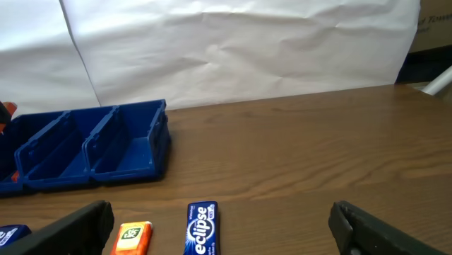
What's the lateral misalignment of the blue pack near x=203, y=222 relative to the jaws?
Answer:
From here, 1.1 inches left.
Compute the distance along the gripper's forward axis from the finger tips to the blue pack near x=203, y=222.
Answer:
Something like 4.5 inches.
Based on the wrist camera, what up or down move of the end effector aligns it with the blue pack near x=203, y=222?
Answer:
Estimate: 5.9 inches down.
